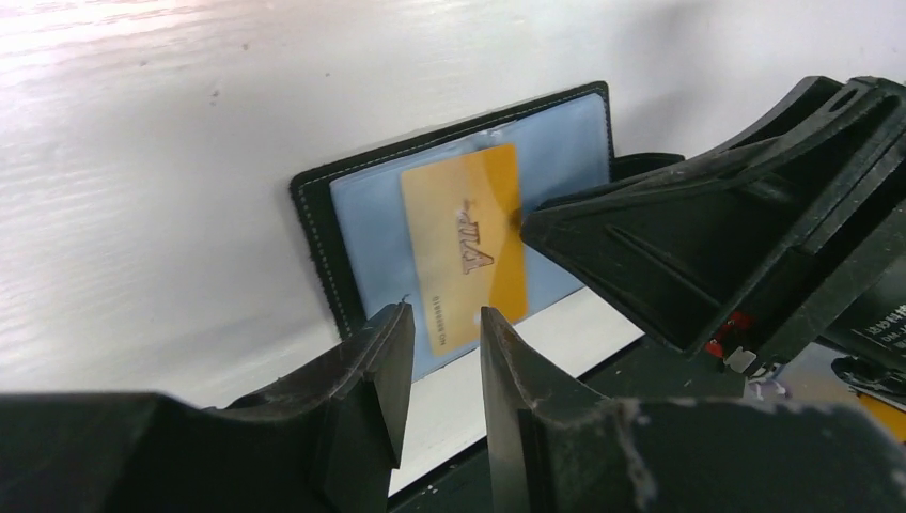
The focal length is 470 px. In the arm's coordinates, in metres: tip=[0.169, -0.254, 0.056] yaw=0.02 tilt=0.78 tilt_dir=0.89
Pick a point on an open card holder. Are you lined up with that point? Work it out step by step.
Open card holder: pixel (313, 230)
Going straight down, the gripper lands at: (389, 274)
Gap right in the image ≈ -0.028 m
Gap up in the image ≈ 0.022 m
Image right, in the arm's axes = (cos(yaw), sin(yaw)) = (cos(0.02), sin(0.02)) = (1.000, 0.020)
Image up, in the arm's axes = (-sin(yaw), cos(yaw)) = (-0.020, 1.000)
Move = gap right × image right + gap up × image up = -0.028 × (1.000, 0.020) + 0.022 × (-0.020, 1.000) = (-0.028, 0.021) m
Goal = tip + move = (0.169, -0.254) + (-0.028, 0.021) = (0.141, -0.233) m
Length of the move = √((-0.028)² + 0.021²) = 0.035 m
Lined up (within 0.02 m)? 0.035 ≥ 0.02, so no
